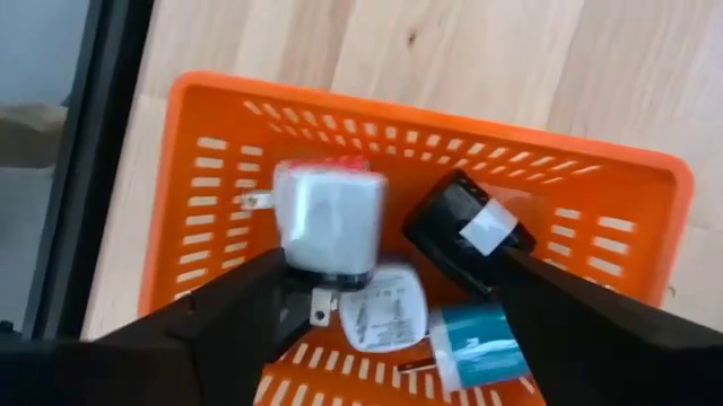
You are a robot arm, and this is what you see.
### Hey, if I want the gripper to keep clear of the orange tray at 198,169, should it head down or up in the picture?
Down.

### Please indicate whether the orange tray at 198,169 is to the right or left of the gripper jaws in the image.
Left.

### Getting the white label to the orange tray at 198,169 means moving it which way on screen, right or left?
Left.

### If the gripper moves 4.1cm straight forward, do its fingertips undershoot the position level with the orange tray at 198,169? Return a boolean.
False

